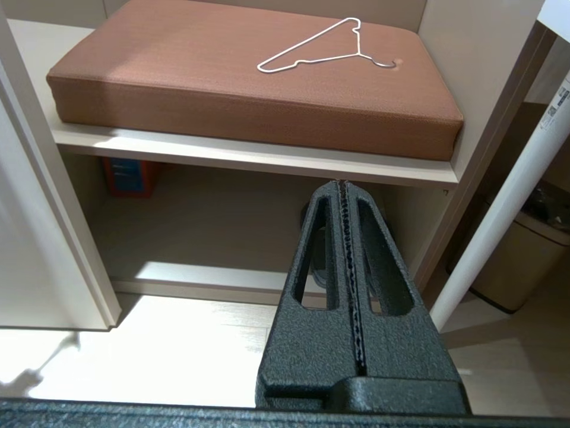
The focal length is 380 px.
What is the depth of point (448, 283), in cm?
71.0
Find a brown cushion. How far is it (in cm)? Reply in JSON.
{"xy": [160, 75], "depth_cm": 61.0}
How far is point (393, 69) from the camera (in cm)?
72.5
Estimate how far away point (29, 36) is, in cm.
85.0
